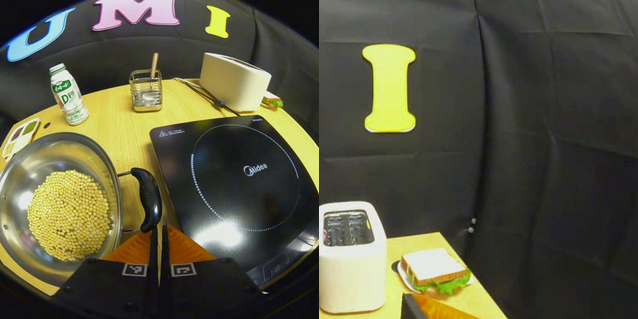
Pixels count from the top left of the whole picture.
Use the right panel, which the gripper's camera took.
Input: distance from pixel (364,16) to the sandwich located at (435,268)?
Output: Around 81.7 centimeters
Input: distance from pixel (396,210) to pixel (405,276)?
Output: Around 39.7 centimeters
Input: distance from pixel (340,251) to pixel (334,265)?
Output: Around 2.7 centimeters
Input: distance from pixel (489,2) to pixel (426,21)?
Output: Around 31.0 centimeters
